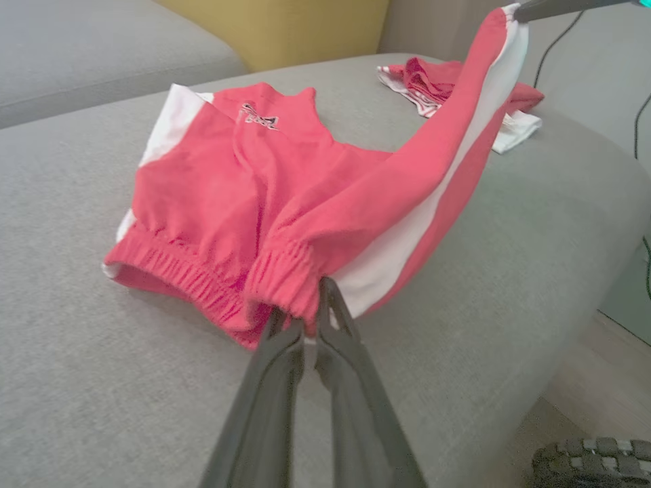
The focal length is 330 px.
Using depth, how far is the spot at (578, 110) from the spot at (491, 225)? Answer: 72.0 cm.
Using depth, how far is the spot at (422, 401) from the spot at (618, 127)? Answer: 88.6 cm.
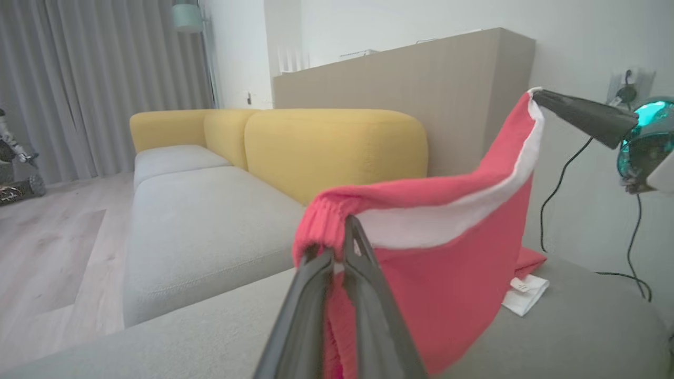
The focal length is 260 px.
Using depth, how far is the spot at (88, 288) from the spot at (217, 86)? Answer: 261.5 cm.
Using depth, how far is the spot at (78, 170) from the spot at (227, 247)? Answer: 333.0 cm.
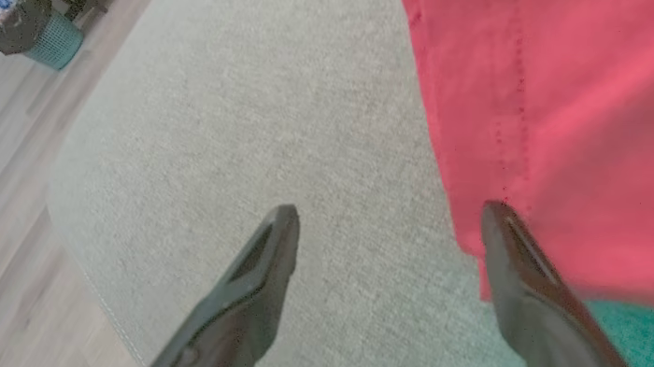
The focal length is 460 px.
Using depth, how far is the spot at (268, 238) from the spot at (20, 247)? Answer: 166.0 cm.
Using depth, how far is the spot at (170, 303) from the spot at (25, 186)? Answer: 171.5 cm.
